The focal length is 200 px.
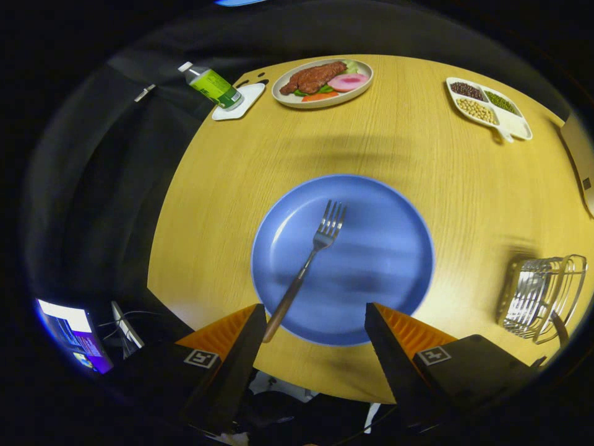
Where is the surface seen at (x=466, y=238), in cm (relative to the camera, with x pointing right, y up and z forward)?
(18.4, -1.7, 16.4)

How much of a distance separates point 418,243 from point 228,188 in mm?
295

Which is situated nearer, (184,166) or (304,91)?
(304,91)

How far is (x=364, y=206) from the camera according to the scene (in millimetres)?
216

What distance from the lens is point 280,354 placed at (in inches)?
8.84

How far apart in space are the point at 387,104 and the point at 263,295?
368mm

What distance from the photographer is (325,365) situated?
0.197 m

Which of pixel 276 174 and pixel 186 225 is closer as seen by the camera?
pixel 276 174

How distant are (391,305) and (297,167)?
0.768 ft

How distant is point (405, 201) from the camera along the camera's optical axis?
18.3 centimetres

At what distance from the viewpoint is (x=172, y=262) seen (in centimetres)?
35.3

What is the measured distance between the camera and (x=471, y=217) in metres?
0.165

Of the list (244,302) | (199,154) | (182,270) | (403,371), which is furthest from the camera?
(199,154)

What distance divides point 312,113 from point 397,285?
12.86 inches

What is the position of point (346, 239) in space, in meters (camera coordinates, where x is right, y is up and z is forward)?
(0.054, -0.021, 0.219)

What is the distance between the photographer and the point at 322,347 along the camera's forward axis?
0.676ft

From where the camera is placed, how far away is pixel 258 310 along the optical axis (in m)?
0.135

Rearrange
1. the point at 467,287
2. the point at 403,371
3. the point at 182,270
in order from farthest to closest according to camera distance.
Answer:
the point at 182,270
the point at 467,287
the point at 403,371

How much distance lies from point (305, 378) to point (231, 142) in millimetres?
482

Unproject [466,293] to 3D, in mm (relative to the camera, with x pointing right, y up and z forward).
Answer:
(181, -86, 149)

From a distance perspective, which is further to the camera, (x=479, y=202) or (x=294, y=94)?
(x=294, y=94)

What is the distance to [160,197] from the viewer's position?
0.693 meters

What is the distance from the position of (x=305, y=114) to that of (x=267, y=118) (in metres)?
0.081
